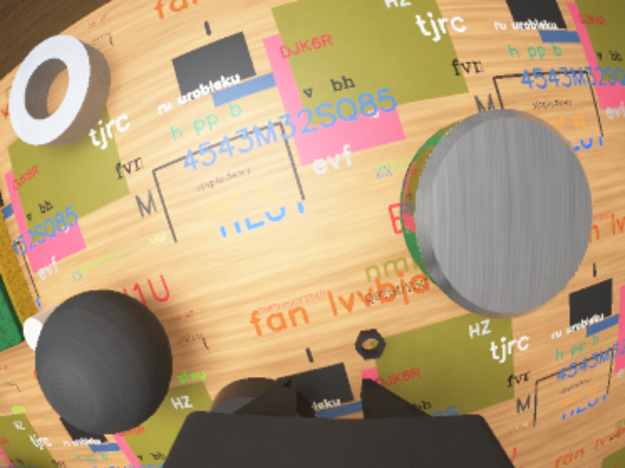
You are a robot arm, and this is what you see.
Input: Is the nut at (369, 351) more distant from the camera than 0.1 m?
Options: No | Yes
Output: Yes
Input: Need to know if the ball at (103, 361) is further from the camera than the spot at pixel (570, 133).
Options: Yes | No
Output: No
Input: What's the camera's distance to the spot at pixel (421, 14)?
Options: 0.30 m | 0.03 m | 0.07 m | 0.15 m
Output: 0.15 m
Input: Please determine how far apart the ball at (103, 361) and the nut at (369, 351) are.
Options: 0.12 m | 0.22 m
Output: 0.12 m
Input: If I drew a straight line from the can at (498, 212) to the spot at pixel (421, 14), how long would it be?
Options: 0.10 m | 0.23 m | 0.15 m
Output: 0.10 m
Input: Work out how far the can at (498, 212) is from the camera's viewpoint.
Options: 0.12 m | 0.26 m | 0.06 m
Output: 0.12 m
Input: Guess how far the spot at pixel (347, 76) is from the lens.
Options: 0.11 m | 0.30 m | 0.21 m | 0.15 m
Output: 0.15 m
